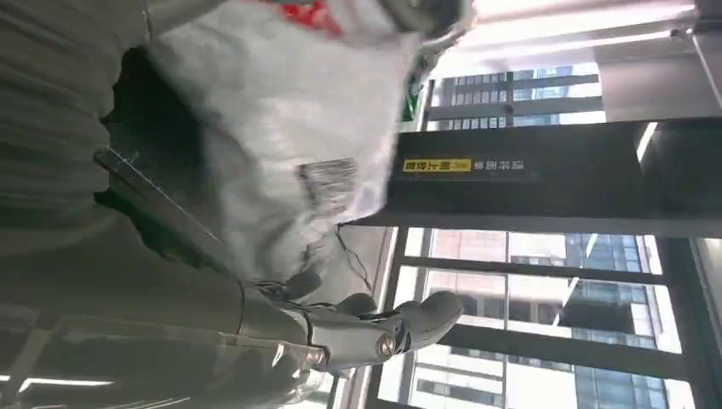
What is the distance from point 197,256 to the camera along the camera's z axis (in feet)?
1.169

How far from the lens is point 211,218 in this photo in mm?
365

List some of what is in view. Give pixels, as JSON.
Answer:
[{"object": "parcel", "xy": [280, 127]}]

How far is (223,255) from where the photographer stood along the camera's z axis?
38.2 centimetres
